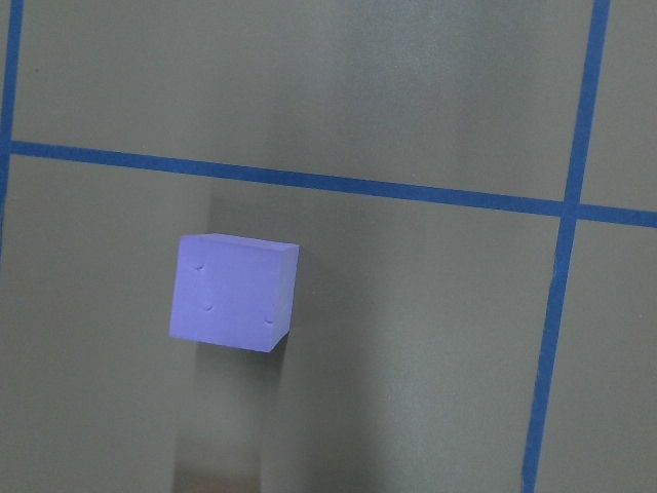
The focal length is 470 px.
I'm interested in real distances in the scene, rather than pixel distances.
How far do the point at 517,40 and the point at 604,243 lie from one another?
142 mm

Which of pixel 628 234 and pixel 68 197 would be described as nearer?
pixel 628 234

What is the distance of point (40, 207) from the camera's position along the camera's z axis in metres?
0.346

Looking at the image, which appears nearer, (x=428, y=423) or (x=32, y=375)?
(x=428, y=423)

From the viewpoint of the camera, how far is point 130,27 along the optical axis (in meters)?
0.332

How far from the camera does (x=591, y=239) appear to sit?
0.306 m

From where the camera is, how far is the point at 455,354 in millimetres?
318

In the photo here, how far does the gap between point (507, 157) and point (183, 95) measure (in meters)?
0.224

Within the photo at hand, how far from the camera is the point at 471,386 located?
31.8 cm

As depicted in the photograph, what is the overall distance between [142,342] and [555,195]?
30.2cm

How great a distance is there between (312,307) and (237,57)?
0.590ft

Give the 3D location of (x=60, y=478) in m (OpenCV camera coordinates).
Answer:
(-0.202, 0.176, 0.355)

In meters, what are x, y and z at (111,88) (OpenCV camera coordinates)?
(-0.154, -0.111, 0.336)

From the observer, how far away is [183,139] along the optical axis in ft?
1.089

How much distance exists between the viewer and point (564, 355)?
0.311 m

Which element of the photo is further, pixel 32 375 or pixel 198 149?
pixel 32 375

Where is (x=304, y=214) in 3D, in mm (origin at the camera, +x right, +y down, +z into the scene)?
(-17, -21, 325)

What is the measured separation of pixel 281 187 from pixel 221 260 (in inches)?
3.10

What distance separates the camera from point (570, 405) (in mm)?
312

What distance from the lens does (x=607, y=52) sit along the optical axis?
299 millimetres

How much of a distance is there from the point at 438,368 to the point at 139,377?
214 mm
